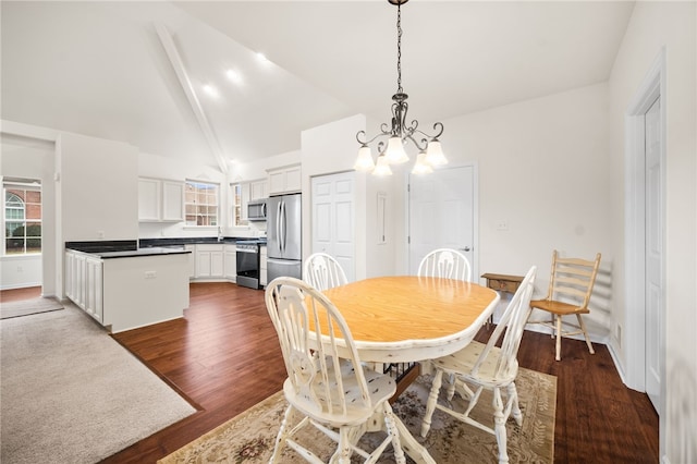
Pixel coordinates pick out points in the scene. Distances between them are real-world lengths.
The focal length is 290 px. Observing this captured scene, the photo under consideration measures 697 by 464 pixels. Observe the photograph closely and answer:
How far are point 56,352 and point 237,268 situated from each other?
319cm

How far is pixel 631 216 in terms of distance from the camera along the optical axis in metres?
2.14

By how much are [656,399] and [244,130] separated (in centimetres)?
626

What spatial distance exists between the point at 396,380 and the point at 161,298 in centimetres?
298

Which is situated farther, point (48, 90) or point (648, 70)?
point (48, 90)

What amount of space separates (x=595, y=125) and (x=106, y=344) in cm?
533

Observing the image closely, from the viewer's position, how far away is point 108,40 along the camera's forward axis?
4.07 meters

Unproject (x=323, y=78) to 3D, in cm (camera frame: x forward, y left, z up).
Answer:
(294, 25, 154)

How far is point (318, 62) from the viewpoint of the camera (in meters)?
2.65

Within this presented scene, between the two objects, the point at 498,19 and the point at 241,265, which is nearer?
the point at 498,19

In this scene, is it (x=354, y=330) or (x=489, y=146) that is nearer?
(x=354, y=330)

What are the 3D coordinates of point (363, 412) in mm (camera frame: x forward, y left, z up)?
(1128, -57, -699)

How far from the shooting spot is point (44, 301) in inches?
178

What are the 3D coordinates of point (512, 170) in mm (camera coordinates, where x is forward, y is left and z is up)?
(3365, -1897, 712)

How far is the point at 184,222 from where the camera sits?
6.43m

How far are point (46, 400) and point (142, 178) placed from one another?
15.4 feet

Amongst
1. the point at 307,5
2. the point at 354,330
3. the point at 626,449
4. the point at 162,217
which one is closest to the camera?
the point at 354,330

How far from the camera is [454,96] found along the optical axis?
10.6ft

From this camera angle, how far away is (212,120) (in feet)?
18.7

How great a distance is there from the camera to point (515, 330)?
1.39 meters

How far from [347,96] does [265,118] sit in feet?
7.82

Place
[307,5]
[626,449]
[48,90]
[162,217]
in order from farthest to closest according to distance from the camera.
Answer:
[162,217] > [48,90] > [307,5] > [626,449]

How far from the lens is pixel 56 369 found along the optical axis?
2.37 meters
